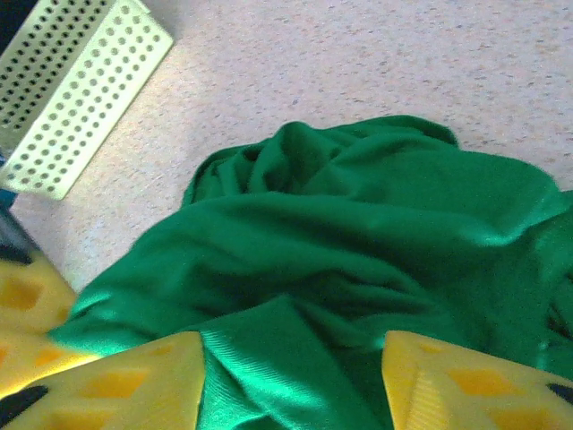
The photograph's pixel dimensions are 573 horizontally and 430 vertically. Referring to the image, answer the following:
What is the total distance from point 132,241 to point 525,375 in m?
0.387

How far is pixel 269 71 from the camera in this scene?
1.184ft

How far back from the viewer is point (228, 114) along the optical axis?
371 millimetres

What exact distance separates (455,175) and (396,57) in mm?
148

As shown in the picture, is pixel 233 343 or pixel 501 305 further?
pixel 501 305

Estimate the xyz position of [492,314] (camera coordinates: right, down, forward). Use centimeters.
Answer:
(10.8, 5.1, 18.4)

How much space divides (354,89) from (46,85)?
51.2cm

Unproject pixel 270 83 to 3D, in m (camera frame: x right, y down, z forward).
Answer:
(-0.017, -0.137, 0.355)

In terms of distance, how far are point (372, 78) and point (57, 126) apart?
0.364 metres

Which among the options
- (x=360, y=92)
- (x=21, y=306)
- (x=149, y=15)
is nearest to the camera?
(x=21, y=306)

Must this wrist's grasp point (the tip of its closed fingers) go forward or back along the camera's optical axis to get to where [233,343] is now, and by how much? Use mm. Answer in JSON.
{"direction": "forward", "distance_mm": 35}

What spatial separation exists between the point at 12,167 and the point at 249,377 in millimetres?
430

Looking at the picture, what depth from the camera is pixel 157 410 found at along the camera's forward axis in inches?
2.54

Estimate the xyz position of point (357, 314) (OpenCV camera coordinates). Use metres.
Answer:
(0.036, 0.050, 0.183)

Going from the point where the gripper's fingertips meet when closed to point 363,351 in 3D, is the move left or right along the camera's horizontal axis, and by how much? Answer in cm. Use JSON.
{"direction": "right", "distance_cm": 3.5}

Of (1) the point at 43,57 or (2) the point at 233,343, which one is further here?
(1) the point at 43,57

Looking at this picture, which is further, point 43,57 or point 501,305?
point 43,57

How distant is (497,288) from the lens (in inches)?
7.31

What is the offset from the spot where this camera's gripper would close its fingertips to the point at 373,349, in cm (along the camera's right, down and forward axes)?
(4.0, 2.8, 7.4)

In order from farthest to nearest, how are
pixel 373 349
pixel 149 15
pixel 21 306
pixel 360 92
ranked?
pixel 149 15 → pixel 360 92 → pixel 373 349 → pixel 21 306

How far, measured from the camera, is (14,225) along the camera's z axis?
1.703 ft

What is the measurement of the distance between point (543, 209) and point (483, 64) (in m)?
0.140

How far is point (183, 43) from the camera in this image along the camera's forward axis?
0.445 m

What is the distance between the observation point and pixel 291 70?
13.69 inches

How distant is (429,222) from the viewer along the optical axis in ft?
0.591

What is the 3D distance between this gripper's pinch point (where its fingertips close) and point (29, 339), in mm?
74

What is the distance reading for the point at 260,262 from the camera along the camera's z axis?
6.46 inches
